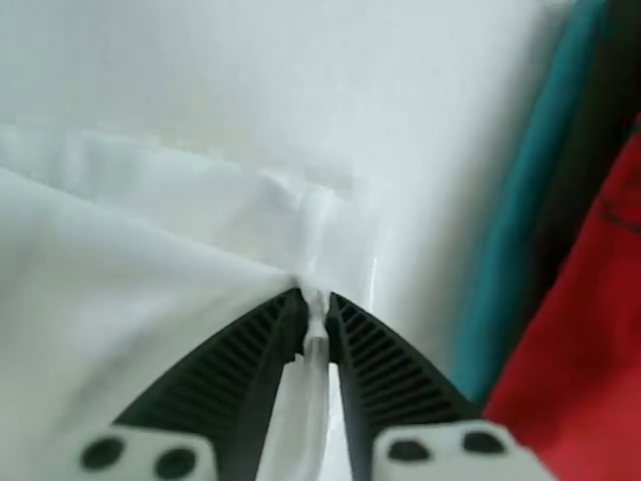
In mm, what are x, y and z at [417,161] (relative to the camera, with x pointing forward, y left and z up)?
(151, -29, 26)

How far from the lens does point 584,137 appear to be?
12.5cm

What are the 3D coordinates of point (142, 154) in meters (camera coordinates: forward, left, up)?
(0.148, 0.061, 0.028)

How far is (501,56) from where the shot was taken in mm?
144

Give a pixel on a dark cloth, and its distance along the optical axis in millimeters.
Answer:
(586, 190), 122 millimeters

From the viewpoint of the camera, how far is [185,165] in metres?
0.146

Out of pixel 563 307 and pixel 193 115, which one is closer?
pixel 563 307

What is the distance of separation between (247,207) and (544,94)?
0.322 feet

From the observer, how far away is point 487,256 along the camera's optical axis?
0.148 meters

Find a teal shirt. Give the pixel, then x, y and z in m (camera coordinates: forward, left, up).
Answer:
[522, 230], at (0.140, -0.059, 0.003)

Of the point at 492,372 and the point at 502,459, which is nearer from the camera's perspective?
the point at 502,459

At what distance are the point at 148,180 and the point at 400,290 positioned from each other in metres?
0.091

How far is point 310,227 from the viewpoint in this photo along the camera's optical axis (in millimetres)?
139

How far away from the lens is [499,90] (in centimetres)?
14.6

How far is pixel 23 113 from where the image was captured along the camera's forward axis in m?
0.146

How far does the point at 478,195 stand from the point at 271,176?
2.74 inches

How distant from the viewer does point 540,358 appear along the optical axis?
0.115m

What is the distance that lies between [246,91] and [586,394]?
12.7 cm

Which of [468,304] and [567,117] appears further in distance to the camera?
[468,304]
